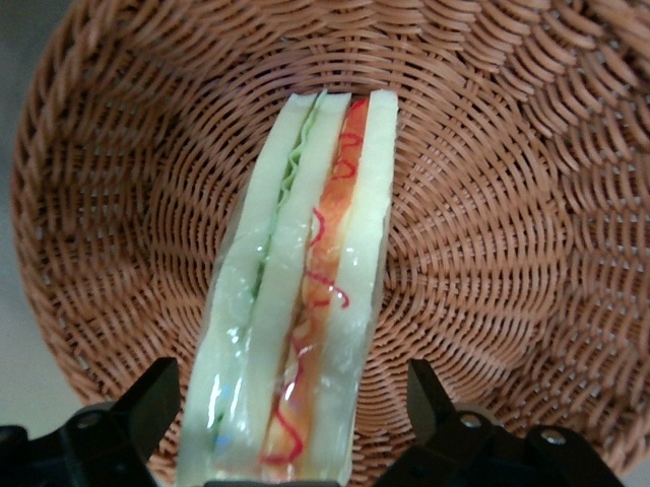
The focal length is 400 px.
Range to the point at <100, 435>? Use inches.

3.8

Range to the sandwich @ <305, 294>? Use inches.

4.8

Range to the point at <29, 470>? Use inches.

3.6

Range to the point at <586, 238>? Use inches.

6.9

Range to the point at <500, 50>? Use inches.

5.9

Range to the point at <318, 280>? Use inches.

4.8

